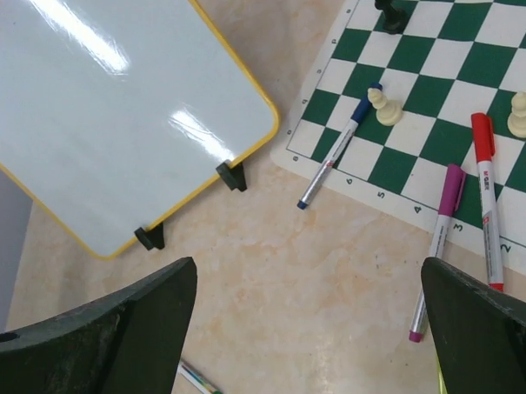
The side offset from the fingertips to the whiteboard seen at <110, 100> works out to 22 centimetres left.
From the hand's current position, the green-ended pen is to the left.
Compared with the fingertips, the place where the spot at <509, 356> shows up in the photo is lower.
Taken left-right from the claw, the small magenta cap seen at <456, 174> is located 11 centimetres right.
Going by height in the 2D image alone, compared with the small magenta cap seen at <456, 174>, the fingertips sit lower.
